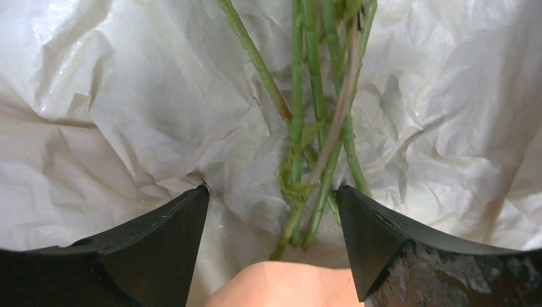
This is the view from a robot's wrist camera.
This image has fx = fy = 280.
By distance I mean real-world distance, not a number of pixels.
[INFO] Euclidean the spot at [194, 217]–the spot at [101, 107]: 2.5 in.
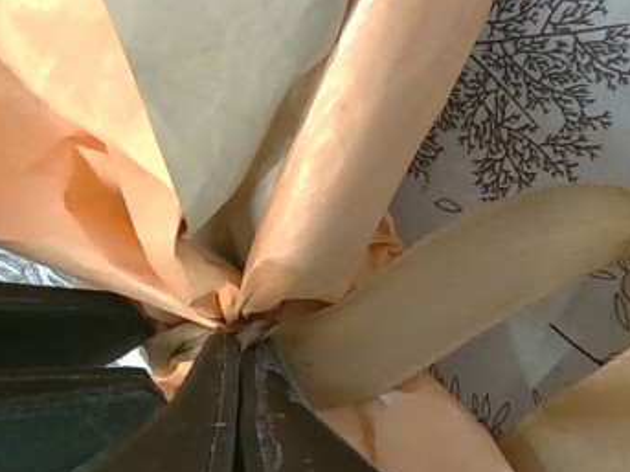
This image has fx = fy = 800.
[INFO] Euclidean the spot at [629, 458]–the spot at [432, 267]: 2.1 in.
